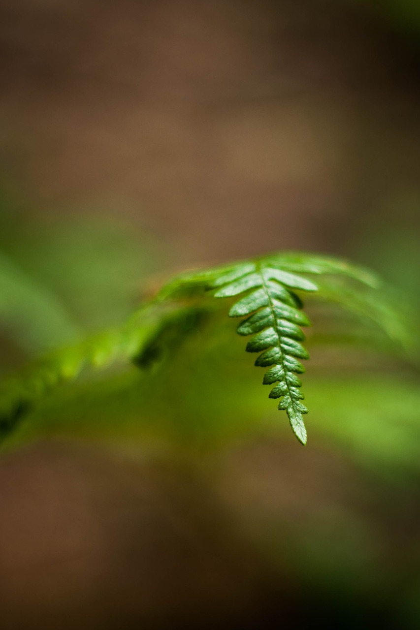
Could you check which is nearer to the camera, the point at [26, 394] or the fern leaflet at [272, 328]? fern leaflet at [272, 328]
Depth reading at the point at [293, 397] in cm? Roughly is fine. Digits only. 18
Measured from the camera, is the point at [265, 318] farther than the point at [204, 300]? No.
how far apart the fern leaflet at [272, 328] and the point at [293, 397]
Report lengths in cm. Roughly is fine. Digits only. 2
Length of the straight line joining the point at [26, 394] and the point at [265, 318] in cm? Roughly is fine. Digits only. 8
